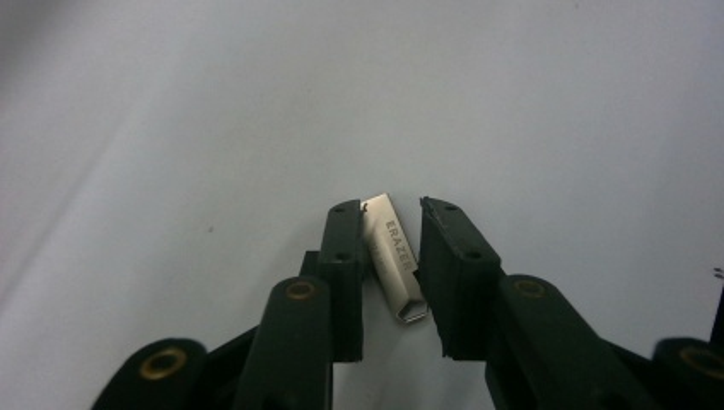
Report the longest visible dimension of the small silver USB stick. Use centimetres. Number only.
4
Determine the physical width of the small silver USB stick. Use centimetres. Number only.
1
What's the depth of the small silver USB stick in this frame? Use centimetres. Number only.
9
